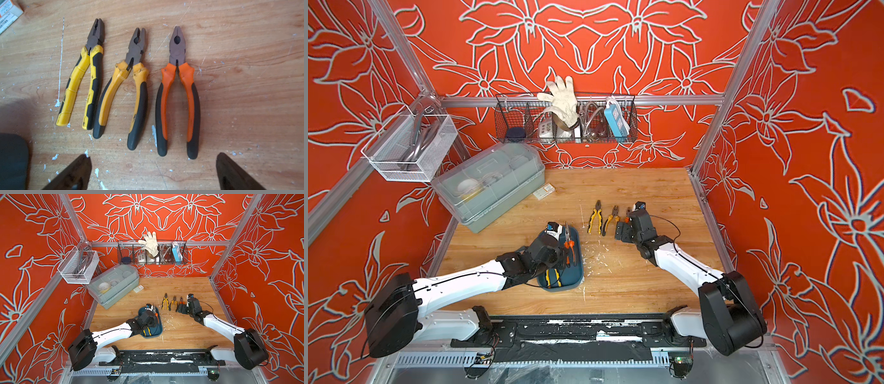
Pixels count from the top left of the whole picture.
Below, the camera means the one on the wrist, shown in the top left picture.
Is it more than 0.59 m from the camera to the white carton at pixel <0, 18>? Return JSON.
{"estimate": false}

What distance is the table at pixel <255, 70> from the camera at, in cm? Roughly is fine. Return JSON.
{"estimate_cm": 17}

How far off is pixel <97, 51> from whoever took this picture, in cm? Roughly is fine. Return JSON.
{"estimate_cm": 22}

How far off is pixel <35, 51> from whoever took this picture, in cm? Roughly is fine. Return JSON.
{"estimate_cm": 27}

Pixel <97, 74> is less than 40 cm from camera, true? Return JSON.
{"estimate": true}

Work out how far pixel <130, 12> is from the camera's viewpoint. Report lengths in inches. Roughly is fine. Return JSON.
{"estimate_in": 9}

